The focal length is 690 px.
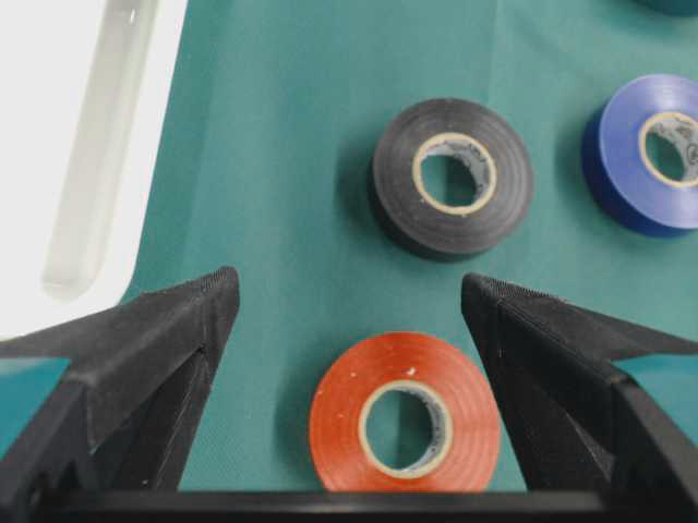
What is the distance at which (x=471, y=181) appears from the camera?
31.1 cm

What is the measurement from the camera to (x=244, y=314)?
28.1 centimetres

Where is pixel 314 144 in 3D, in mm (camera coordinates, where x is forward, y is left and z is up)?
(303, 10, 49)

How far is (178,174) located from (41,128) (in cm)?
5.8

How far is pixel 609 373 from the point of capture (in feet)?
0.32

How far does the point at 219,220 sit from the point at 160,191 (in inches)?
1.06

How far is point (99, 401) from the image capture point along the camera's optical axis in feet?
0.32

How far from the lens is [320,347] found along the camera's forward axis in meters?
0.28

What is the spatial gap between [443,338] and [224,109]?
0.14m

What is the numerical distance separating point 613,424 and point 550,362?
0.91 inches

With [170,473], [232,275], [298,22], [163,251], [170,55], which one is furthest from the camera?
[298,22]

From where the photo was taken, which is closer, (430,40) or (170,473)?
(170,473)

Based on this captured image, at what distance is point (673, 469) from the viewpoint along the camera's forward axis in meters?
0.08

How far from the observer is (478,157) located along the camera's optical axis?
300 mm

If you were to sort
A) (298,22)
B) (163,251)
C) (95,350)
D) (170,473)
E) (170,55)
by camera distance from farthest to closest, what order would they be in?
(298,22), (163,251), (170,55), (170,473), (95,350)

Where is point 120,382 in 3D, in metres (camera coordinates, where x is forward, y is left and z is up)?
(0.103, 0.032, -0.019)

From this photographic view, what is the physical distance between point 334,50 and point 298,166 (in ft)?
0.19

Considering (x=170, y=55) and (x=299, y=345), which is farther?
(x=299, y=345)

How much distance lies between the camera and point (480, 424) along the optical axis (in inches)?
10.57

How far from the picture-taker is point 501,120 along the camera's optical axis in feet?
0.98

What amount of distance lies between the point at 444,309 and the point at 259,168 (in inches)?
3.91

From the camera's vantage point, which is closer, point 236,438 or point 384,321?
point 236,438

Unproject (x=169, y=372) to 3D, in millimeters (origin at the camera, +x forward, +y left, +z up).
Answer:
(123, 30, -20)
